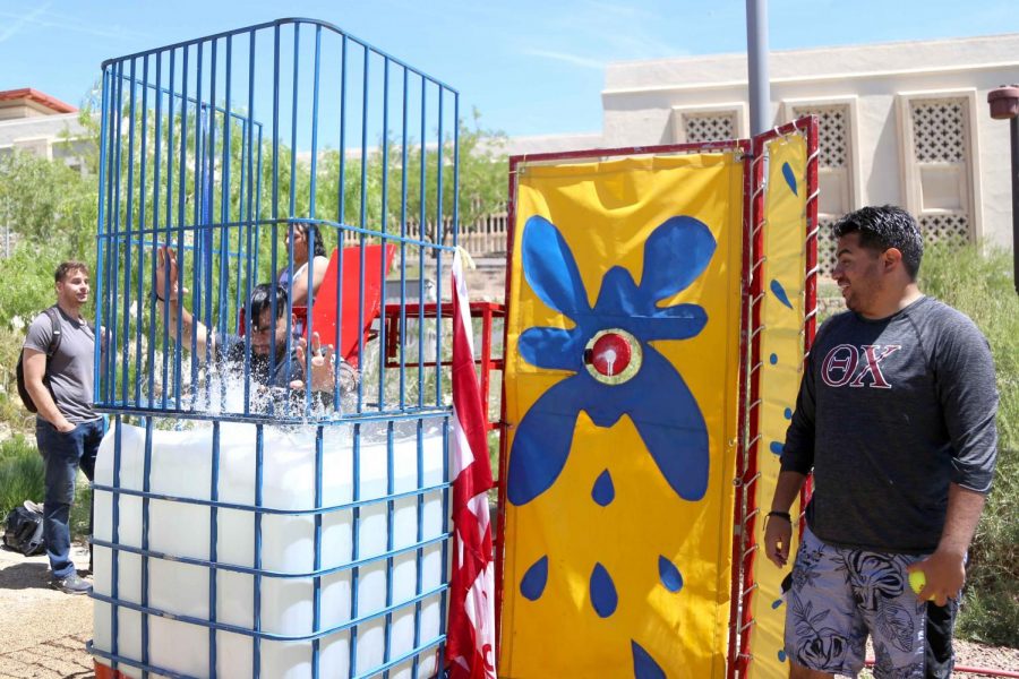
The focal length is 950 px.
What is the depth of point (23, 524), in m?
6.188
